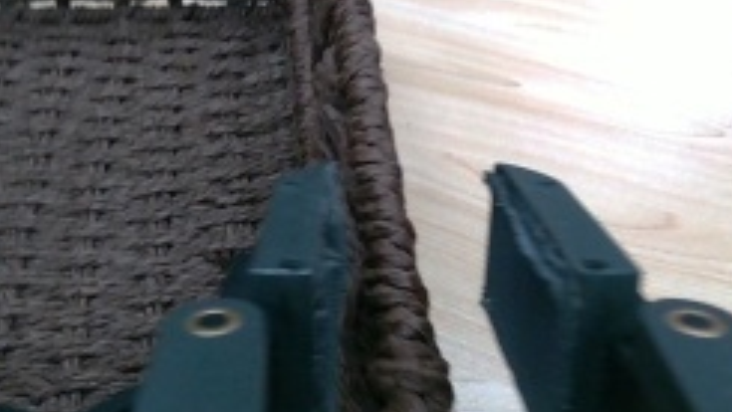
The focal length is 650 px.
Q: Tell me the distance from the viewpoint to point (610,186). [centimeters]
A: Estimated at 28.0 cm.
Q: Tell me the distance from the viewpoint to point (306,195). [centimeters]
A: 9.5 cm or so.
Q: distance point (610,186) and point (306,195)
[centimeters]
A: ~21.7 cm
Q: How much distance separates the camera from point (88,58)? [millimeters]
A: Approximately 275 mm.
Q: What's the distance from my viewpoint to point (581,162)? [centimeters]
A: It's roughly 28.6 cm from the lens.
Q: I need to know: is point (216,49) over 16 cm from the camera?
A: yes
